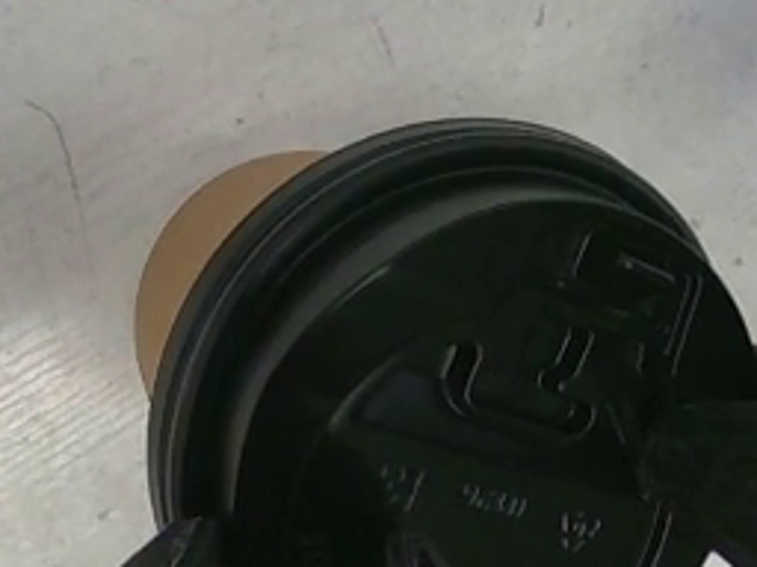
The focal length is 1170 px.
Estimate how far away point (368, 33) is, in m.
0.234
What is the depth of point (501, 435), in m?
0.154
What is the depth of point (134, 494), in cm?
24.8
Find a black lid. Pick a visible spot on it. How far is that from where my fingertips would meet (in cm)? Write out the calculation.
Where the fingertips would meet: at (297, 551), depth: about 14.9 cm
Black lid: at (439, 338), depth: about 14.7 cm
Forward = object depth - fingertip depth = 14.7 - 14.9 = -0.2 cm
Right of the fingertips: about 1.8 cm
Down from the fingertips: about -2.7 cm
Straight-line distance = sqrt(forward^2 + right^2 + down^2) = sqrt((-0.2)^2 + 1.8^2 + (-2.7)^2) = 3.3 cm
